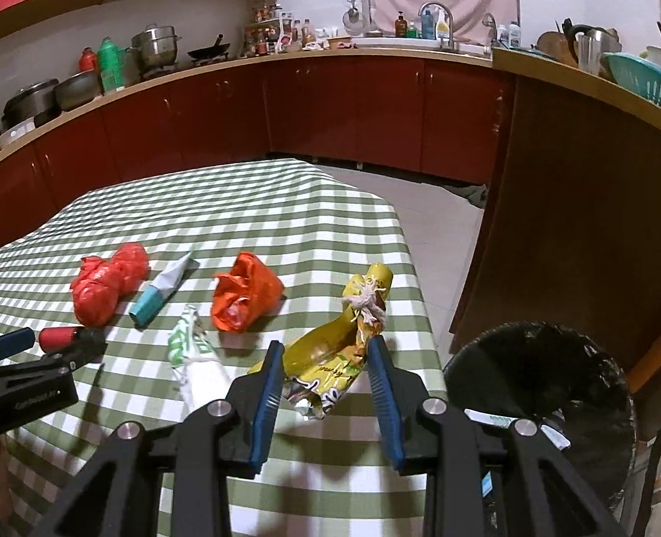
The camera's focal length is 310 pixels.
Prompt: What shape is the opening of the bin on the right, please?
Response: Round

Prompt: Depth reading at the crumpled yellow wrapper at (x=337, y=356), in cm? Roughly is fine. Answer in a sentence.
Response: The range from the camera to the crumpled yellow wrapper at (x=337, y=356) is 12 centimeters.

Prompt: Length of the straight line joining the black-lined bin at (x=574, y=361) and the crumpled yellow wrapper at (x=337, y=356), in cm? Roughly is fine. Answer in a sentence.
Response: As the crow flies, the black-lined bin at (x=574, y=361) to the crumpled yellow wrapper at (x=337, y=356) is 28 centimeters.

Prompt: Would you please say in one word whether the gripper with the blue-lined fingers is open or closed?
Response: Open

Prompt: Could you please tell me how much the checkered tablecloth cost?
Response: Can't tell from the photo

